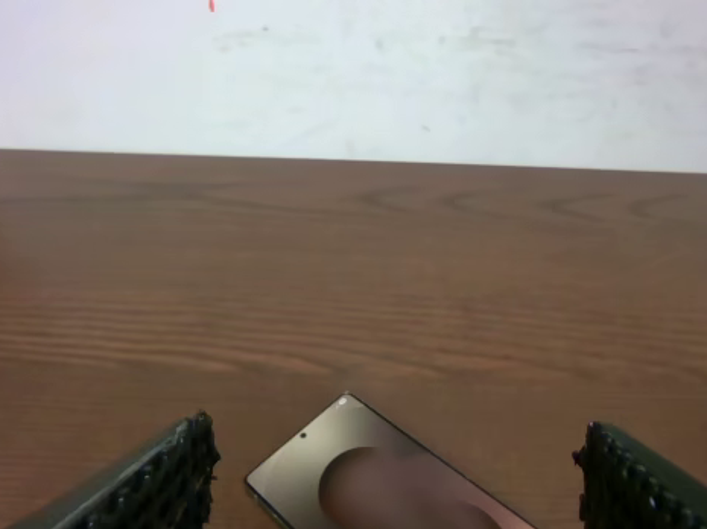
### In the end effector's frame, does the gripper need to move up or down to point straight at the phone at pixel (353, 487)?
down

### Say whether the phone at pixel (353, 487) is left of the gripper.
Yes

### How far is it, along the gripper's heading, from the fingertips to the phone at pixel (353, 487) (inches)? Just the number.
4.1

